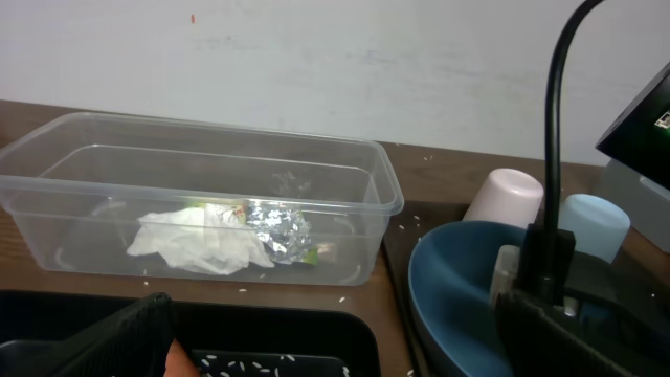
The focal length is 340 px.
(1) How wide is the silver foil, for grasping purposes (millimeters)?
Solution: About 41 millimeters, judging by the image.
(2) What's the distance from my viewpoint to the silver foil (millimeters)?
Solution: It's 266 millimeters away.
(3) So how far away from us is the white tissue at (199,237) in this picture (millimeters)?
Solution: Depth: 269 millimeters.
